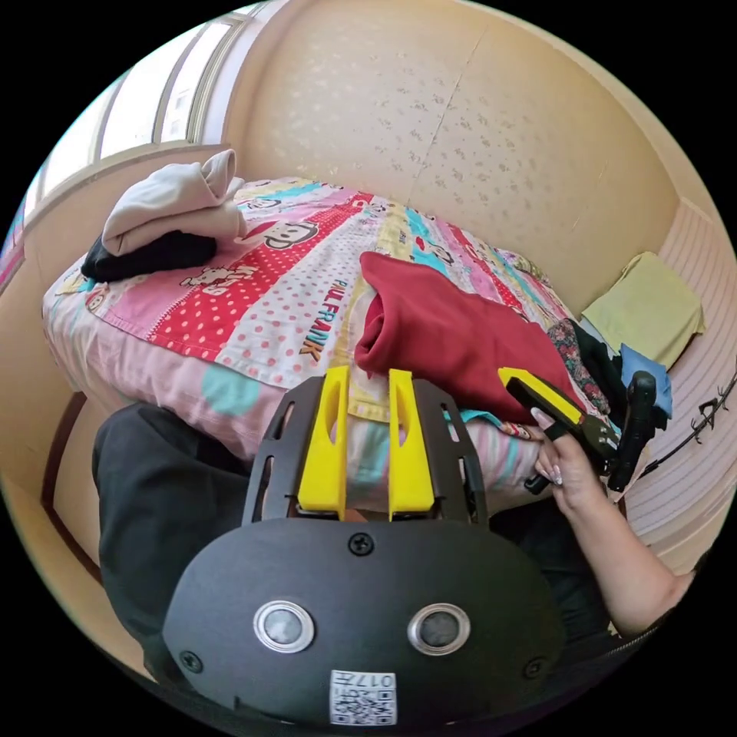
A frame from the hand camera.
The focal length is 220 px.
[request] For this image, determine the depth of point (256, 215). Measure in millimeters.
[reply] About 495 millimeters.
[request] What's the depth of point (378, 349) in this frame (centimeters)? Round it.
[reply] 20 centimeters or so.
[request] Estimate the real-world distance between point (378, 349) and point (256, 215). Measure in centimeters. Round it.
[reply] I get 65 centimeters.
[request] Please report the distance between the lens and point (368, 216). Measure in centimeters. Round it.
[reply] About 76 centimeters.
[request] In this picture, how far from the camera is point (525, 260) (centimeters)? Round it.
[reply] 125 centimeters or so.
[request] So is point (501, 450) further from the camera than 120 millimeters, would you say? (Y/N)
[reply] Y
